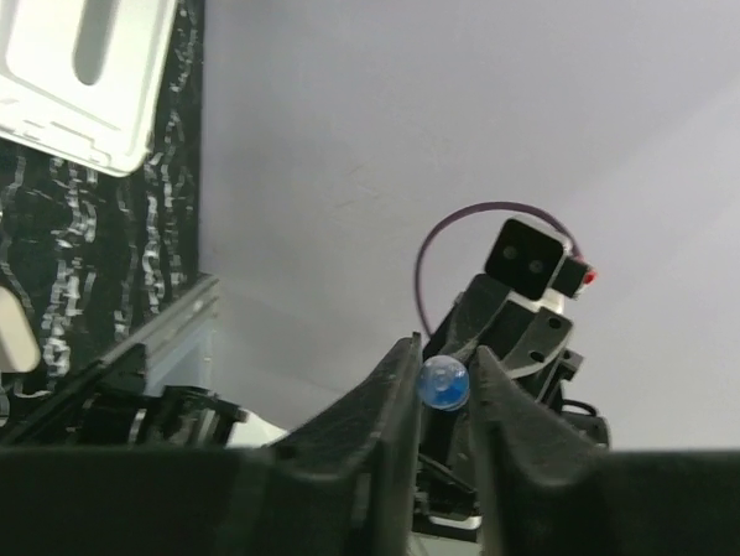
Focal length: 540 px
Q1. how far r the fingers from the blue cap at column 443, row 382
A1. 23 mm

